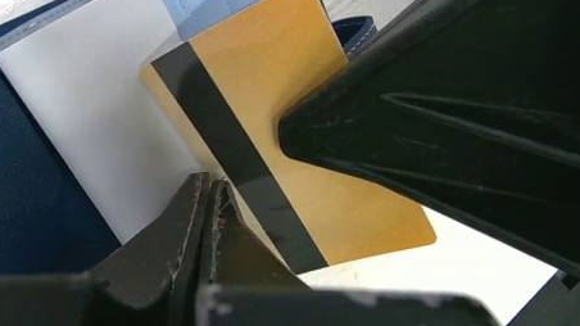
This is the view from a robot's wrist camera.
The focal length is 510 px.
I want to know how far the tan-gold card is from the camera. Answer in cm.
13 cm.
